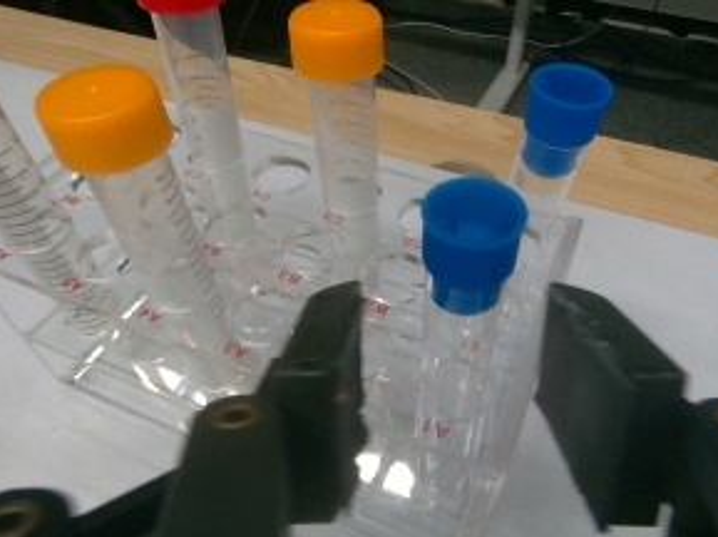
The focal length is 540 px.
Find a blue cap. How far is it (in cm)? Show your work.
Pixel: (572, 93)
Edge pixels: (559, 172), (574, 66)
Size in the image = √((574 − 559)² + (172 − 66)²) = 107 px
True size ≈ 2.2 cm
Depth = focal length × true size ÷ size in the image = 540 × 2.2 ÷ 107 = 11.1 cm
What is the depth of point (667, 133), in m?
1.422
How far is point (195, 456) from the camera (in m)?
0.062
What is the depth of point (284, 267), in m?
0.139
